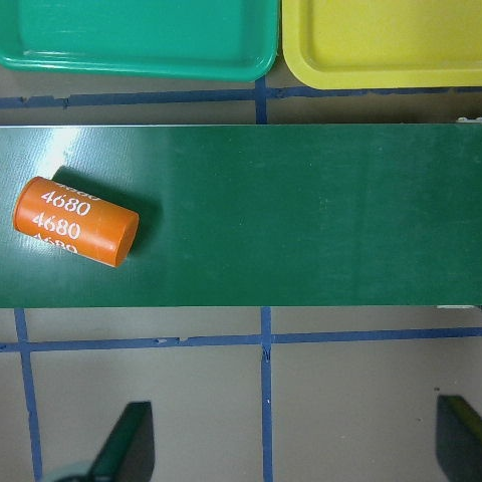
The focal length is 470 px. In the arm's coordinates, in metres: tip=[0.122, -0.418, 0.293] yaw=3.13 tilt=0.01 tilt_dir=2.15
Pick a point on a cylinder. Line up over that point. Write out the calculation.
Cylinder: pixel (68, 218)
Spot straight below the gripper: (271, 278)
Gap right in the picture ≈ -0.153 m
Gap up in the picture ≈ 0.054 m
Picture right, in the arm's axes = (cos(yaw), sin(yaw)) = (cos(3.13), sin(3.13)) = (-1.000, 0.012)
Picture up, in the arm's axes = (-sin(yaw), cos(yaw)) = (-0.012, -1.000)
Move = gap right · picture right + gap up · picture up = -0.153 · (-1.000, 0.012) + 0.054 · (-0.012, -1.000) = (0.152, -0.056) m
New position = tip + move = (0.122, -0.418) + (0.152, -0.056) = (0.274, -0.474) m
Distance to move = √(0.152² + (-0.056)²) = 0.162 m
Already lined up (within 0.02 m)? 0.162 ≥ 0.02, so no
